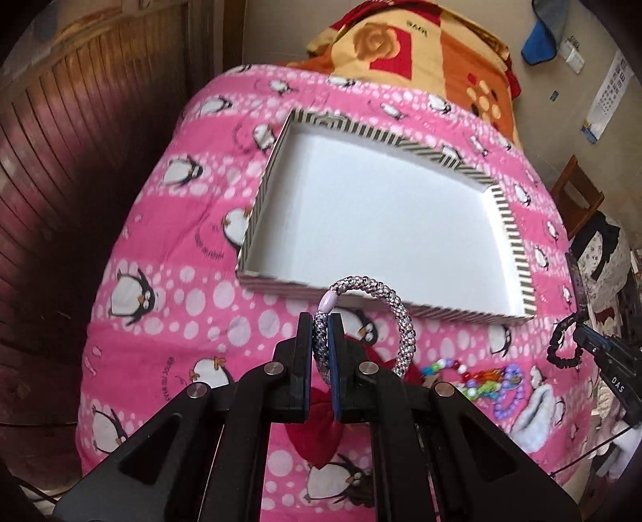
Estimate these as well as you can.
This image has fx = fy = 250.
| the spot at (476,341) camera range | 21.8 centimeters. |
| less depth (the spot at (300,114) vs the spot at (287,332)) | The spot at (287,332). |
| the spot at (342,91) distance from viewpoint | 35.2 centimeters. |
| estimated depth of the spot at (121,367) | 14.5 centimeters. |
| the spot at (189,320) z distance from camera | 17.6 centimeters. |
| camera range to the spot at (254,339) | 18.3 centimeters. |
